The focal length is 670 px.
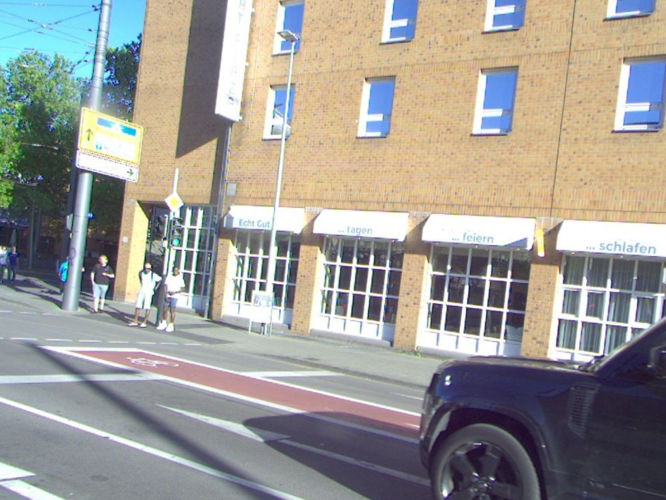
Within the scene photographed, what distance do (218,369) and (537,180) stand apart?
9728 mm

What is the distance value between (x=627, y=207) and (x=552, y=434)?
12954 mm

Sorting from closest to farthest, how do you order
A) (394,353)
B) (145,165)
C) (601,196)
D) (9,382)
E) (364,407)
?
(9,382) < (364,407) < (601,196) < (394,353) < (145,165)

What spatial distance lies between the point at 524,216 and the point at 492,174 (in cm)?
152

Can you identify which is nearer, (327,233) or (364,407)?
(364,407)

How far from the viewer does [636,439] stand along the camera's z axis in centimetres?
393

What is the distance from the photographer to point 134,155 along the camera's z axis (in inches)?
916

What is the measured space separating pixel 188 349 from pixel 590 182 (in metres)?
10.5

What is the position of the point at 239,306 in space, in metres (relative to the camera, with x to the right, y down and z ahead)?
(-3.22, 1.90, 23.49)

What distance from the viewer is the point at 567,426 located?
4161mm

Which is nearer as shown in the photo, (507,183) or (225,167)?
(507,183)

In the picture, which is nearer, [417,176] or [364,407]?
[364,407]

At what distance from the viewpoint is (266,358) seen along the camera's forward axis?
52.2 ft

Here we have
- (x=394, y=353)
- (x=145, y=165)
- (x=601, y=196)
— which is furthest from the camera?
(x=145, y=165)

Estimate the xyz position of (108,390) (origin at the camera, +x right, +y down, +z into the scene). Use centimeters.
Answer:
(-287, 175, 878)

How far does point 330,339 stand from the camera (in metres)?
20.7

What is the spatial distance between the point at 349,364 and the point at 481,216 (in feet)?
19.0

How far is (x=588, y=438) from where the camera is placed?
3.98 meters

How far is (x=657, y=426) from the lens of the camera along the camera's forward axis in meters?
3.91

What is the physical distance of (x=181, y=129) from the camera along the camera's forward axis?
25.9m

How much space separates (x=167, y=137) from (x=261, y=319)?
9.65 metres

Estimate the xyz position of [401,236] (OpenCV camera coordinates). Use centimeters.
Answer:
(198, -36, 1932)

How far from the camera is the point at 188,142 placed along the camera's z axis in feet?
84.1
